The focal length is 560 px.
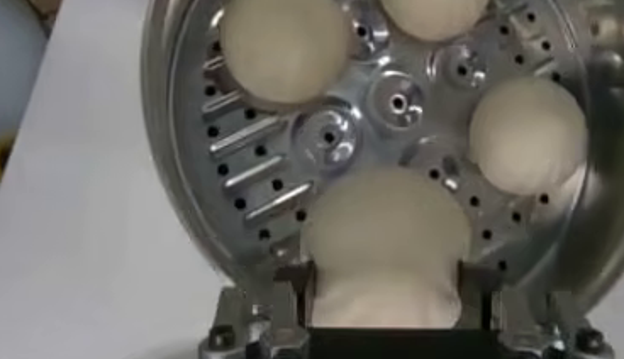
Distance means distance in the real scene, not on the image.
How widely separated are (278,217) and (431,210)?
126 mm

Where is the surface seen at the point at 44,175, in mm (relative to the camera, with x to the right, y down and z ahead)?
(-212, -4, 461)

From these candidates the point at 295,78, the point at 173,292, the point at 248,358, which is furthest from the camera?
the point at 173,292

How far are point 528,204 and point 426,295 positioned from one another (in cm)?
17.9

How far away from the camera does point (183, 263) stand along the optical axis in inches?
18.44

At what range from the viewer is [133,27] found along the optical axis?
479mm

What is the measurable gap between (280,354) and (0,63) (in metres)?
0.967

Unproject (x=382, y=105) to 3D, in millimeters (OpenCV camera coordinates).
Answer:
(45, -47, 350)

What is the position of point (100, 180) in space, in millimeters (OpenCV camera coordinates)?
(-170, 0, 466)

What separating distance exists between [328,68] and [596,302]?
7.64 inches

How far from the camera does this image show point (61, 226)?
460 millimetres

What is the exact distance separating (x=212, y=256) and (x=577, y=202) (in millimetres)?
232

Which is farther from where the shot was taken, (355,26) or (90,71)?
(90,71)

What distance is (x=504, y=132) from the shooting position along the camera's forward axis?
12.80 inches

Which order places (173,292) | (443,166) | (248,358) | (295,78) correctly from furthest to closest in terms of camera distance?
1. (173,292)
2. (443,166)
3. (295,78)
4. (248,358)

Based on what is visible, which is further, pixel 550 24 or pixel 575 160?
pixel 550 24

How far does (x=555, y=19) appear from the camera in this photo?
36.2 cm

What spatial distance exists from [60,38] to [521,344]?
1.475ft

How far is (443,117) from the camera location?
0.354 meters

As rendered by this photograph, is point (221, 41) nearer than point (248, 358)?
No

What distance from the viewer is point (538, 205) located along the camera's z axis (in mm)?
353

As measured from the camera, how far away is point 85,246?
460 mm

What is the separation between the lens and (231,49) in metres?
0.319
